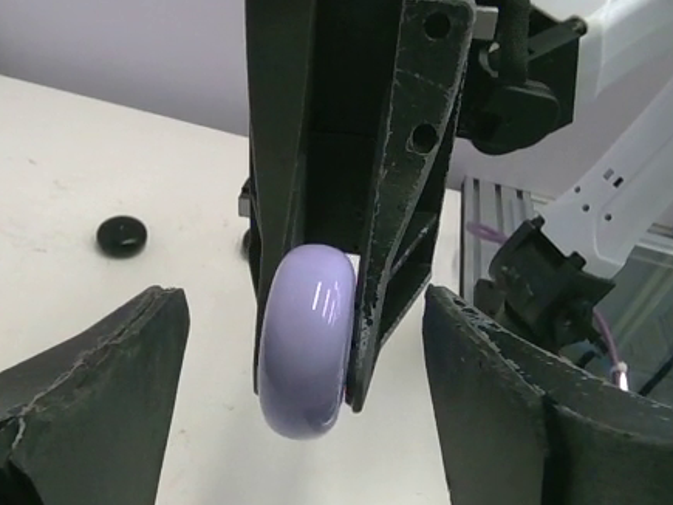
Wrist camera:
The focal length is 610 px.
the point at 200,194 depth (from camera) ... 0.682 m
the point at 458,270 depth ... 0.677 m
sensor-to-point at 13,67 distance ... 0.831 m
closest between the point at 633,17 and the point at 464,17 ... the point at 464,17
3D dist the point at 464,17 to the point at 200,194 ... 0.543 m
